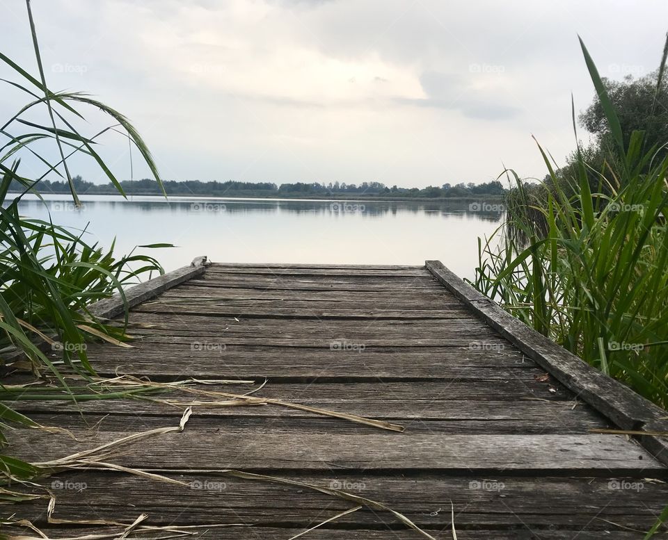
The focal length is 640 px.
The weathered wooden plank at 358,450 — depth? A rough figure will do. Roughly 45 inches.
